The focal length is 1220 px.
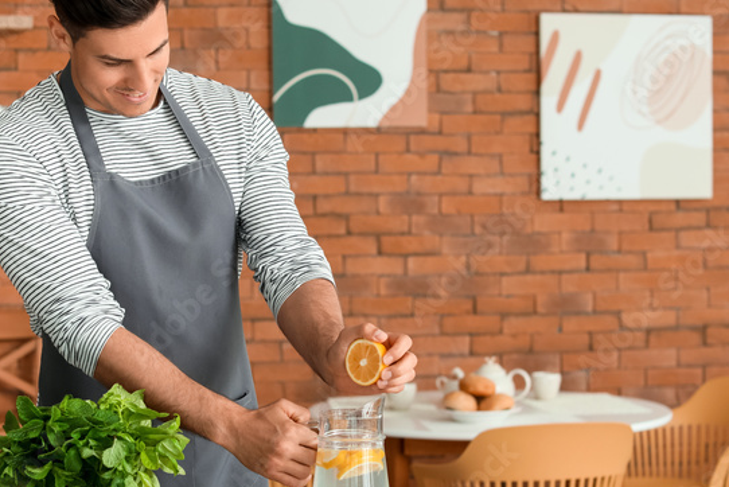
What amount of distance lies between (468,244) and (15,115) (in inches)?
114

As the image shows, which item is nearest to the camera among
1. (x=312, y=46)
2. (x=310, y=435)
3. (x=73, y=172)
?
(x=310, y=435)

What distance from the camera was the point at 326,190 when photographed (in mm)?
4516

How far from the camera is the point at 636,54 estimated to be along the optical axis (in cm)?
469

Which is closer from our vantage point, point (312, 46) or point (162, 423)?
point (162, 423)

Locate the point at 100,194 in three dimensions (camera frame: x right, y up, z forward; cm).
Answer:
(-42, 8, 191)

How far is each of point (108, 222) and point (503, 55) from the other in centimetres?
294

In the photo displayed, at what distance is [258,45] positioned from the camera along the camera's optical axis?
4446 millimetres

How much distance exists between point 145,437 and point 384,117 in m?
3.18

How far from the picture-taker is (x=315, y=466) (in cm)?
155

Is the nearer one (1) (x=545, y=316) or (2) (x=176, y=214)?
(2) (x=176, y=214)

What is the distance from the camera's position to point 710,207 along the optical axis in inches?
189

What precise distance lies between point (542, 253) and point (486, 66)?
0.74 metres

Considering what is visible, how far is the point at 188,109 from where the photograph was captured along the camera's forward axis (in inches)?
80.5

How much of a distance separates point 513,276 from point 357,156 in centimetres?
76

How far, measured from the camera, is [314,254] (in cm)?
199

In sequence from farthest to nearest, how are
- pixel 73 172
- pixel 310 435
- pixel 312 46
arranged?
pixel 312 46
pixel 73 172
pixel 310 435

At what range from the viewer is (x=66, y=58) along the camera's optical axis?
4231 millimetres

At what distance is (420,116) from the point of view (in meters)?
4.57

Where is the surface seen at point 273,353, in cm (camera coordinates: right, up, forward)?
(-34, -41, 450)

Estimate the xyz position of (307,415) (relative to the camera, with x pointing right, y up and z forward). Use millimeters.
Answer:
(-73, -218, 1541)

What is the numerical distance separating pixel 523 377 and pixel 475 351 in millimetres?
326

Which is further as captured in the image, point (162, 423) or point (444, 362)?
point (444, 362)
